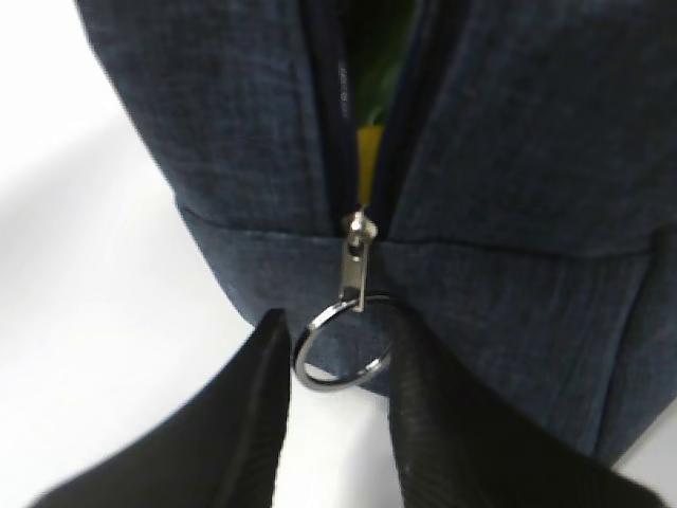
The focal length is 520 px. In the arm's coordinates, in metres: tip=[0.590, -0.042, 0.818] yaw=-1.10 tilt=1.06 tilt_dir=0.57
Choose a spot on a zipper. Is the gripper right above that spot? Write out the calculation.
Zipper: at (359, 255)
Spot straight below the gripper: (366, 422)
Offset right in the image ≈ 0.009 m
Offset up in the image ≈ 0.009 m
Image right, in the arm's axes = (cos(yaw), sin(yaw)) = (cos(-1.10), sin(-1.10)) = (0.454, -0.891)
Image up, in the arm's axes = (-sin(yaw), cos(yaw)) = (0.891, 0.454)
Move = offset right · image right + offset up · image up = 0.009 · (0.454, -0.891) + 0.009 · (0.891, 0.454) = (0.012, -0.004) m
Goal = tip + move = (0.590, -0.042) + (0.012, -0.004) = (0.602, -0.046) m
Length of the move = √(0.012² + (-0.004)²) = 0.013 m
Lined up (within 0.02 m)? 0.013 < 0.02, so yes
